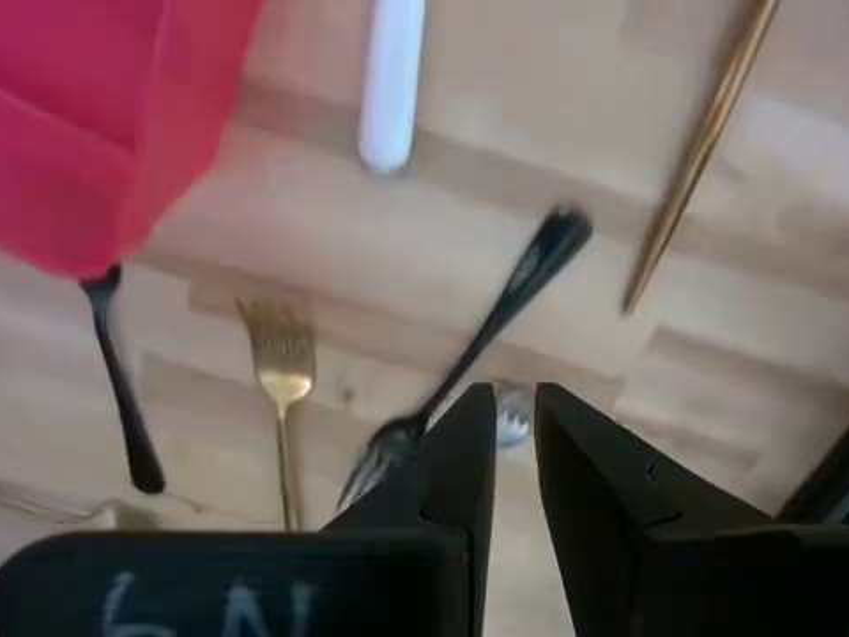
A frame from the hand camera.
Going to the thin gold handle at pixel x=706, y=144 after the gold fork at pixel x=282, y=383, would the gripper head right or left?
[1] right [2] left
1
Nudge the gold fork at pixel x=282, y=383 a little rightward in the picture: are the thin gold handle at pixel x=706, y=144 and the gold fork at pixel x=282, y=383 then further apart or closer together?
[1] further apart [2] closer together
2
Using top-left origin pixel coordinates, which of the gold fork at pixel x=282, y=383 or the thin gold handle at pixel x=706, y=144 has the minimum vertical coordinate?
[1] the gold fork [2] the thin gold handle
2
